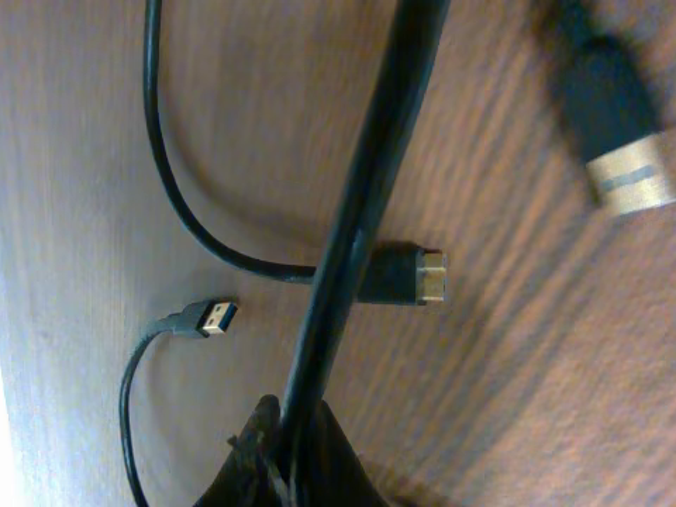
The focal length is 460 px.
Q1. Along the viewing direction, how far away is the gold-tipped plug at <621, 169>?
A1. 9.5 cm

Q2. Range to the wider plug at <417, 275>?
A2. 12.0 cm

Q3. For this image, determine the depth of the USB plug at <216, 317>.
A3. 17.7 cm

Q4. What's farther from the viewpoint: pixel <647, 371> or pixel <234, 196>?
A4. Pixel <234, 196>

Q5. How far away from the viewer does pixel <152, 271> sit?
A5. 21.2 cm

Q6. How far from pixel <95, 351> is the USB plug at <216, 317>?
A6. 14.6 cm

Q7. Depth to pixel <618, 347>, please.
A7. 10.3 cm

